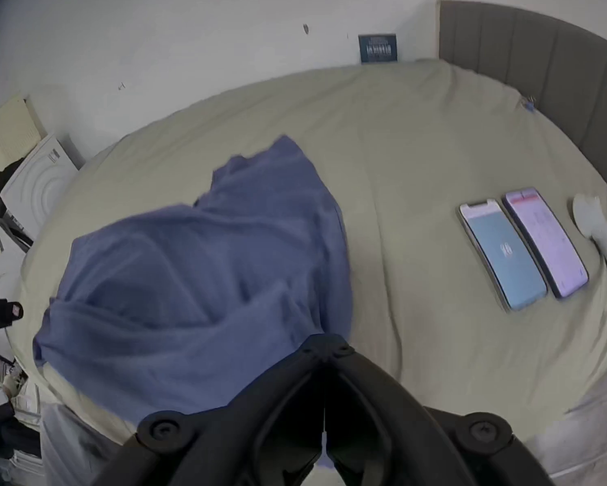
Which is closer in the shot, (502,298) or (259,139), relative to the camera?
(502,298)

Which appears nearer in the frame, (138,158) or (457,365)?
(457,365)

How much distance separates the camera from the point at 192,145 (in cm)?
50.7

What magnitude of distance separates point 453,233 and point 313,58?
1.01 metres

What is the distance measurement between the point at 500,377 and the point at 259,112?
0.68m

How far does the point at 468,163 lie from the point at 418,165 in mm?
90

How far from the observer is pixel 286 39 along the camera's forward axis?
29.34 inches

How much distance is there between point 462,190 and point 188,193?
448mm

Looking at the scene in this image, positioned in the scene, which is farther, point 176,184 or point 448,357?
point 176,184

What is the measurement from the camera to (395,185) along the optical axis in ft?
0.96

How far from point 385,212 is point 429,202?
0.06 metres

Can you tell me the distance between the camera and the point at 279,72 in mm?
869

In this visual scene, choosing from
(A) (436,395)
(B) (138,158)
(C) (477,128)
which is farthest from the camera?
(B) (138,158)

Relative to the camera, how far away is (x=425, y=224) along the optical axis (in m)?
0.25

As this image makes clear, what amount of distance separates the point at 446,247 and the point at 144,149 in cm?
88.5

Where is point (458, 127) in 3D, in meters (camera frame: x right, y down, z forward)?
(0.295, -0.225, 0.339)

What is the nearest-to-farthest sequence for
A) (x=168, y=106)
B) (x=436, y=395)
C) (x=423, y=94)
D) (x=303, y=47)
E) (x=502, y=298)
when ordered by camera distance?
(x=436, y=395) < (x=502, y=298) < (x=423, y=94) < (x=303, y=47) < (x=168, y=106)

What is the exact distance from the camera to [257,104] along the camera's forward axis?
1.909 ft

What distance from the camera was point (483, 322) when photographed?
0.17 m

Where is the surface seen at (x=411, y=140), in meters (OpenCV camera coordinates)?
(0.183, -0.178, 0.342)

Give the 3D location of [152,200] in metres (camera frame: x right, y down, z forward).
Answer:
(-0.314, -0.086, 0.409)

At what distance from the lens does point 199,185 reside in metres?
0.39

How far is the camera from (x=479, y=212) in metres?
0.24
